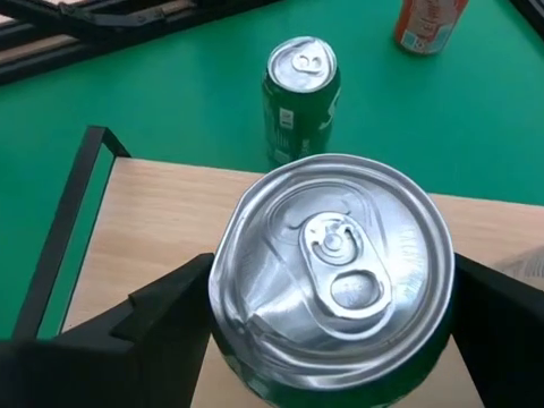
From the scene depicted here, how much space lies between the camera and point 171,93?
426 millimetres

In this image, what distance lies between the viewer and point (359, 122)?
1.326 feet

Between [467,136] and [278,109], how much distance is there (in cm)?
23.5

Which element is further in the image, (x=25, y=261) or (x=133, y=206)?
(x=25, y=261)

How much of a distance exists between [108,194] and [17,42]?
348 millimetres

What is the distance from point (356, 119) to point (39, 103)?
14.22 inches

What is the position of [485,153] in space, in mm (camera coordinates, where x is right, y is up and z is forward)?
(235, 55, 386)

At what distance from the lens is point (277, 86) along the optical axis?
28.1 cm

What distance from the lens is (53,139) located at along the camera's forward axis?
1.342ft

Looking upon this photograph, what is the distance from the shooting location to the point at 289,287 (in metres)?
0.082

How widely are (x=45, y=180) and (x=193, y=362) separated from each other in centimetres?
38.3

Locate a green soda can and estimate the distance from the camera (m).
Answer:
(330, 273), 0.082 m

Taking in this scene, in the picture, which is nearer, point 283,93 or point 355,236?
point 355,236

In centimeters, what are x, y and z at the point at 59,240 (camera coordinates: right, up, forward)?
(-10.2, -1.8, 18.0)

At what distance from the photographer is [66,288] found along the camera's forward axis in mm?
193

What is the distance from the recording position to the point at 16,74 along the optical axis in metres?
0.433

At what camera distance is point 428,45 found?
1.351ft

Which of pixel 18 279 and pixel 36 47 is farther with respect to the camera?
pixel 36 47
